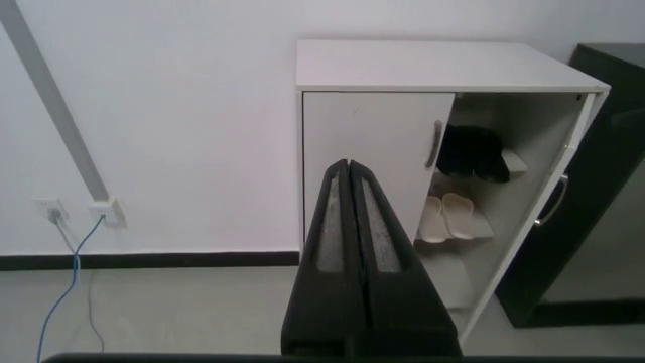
distance from camera to the cabinet at <442, 66> = 20.8 in.
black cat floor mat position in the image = Not in this picture.
